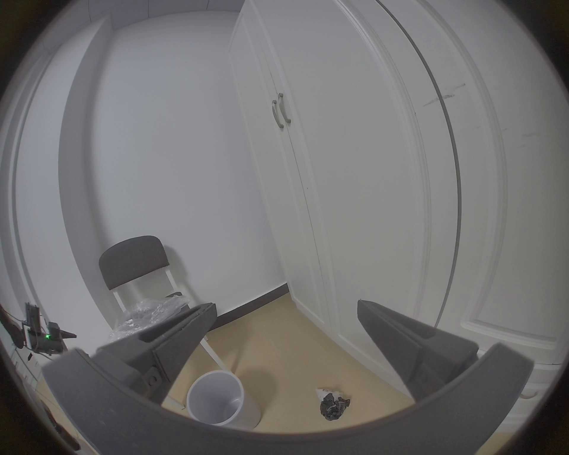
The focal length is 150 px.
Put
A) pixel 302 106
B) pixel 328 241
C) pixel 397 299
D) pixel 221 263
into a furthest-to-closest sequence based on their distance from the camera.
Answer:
1. pixel 221 263
2. pixel 328 241
3. pixel 302 106
4. pixel 397 299

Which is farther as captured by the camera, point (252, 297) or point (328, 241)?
point (252, 297)

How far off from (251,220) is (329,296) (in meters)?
0.696

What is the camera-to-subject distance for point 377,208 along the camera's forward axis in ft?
0.925

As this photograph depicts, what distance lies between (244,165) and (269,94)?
567 millimetres

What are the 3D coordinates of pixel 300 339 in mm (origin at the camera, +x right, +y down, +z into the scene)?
(93, 636, 760)

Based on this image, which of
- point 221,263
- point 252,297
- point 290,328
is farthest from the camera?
point 252,297

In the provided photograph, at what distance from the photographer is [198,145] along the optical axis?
807mm

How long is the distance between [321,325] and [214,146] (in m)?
1.225

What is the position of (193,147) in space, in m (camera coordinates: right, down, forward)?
(-0.564, -0.507, 0.794)

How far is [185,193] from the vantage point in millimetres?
814

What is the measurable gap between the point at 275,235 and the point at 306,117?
603 millimetres

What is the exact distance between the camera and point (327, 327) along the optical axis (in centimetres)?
66.6

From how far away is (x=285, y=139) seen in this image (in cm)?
46.7

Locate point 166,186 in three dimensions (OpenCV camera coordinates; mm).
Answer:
(-699, -250, 755)

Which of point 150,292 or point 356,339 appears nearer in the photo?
point 356,339

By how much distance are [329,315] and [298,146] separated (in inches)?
26.32

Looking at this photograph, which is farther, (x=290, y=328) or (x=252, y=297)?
(x=252, y=297)

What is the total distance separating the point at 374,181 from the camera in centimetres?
26.8

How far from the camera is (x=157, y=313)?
0.466 metres

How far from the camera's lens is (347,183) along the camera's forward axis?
0.328 meters

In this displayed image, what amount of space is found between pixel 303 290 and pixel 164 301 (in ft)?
2.235

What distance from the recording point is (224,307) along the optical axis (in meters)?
0.991
